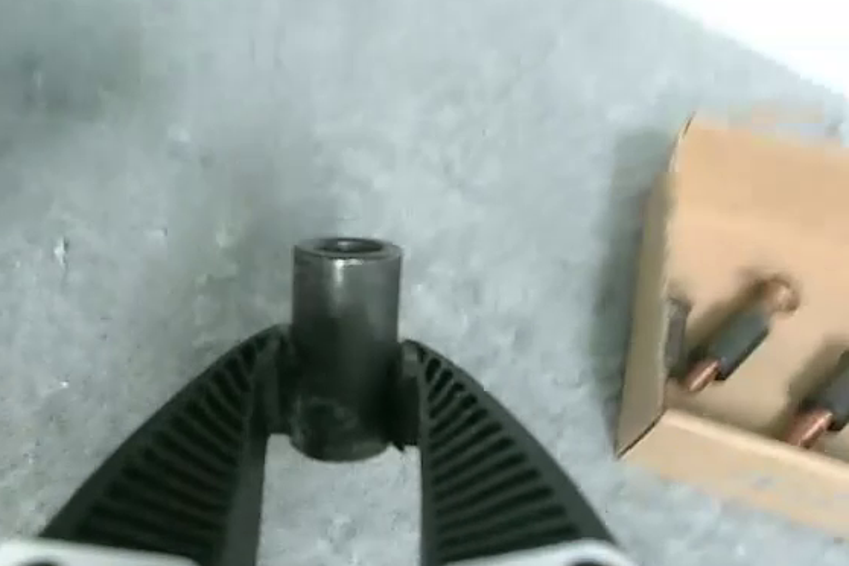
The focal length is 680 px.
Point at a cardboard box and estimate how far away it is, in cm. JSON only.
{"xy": [749, 206], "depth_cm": 34.4}
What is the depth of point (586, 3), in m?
0.435
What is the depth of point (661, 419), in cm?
23.9
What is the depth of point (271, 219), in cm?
33.3
